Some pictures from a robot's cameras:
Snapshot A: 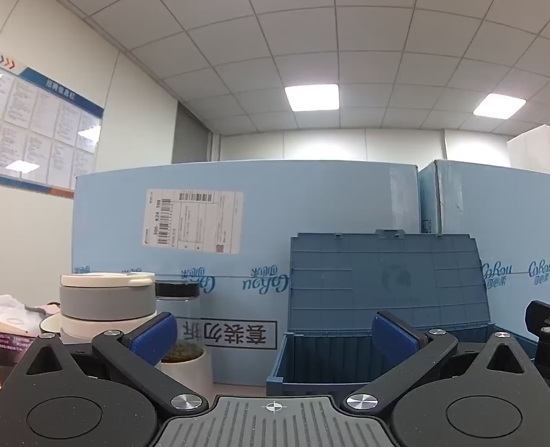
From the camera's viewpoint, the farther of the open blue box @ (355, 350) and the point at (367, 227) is the point at (367, 227).
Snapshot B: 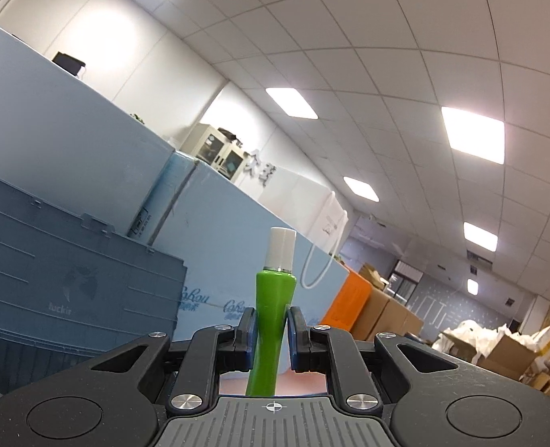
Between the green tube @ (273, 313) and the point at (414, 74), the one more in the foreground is the green tube @ (273, 313).
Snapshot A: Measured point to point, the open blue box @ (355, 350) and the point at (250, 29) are 2.46 meters apart.
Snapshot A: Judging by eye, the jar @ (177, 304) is 0.27 meters from the camera.
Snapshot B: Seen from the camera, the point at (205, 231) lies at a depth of 0.31 meters.
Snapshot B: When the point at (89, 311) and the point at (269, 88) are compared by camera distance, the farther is the point at (269, 88).
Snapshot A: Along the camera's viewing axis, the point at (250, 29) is 2.03 meters out.
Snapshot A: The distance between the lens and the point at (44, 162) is 1.49 meters.
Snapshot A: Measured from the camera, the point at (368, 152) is 3.84 meters away.
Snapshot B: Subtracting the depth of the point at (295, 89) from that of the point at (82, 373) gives -3.20 meters.
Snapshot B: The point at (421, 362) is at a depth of 0.08 meters.
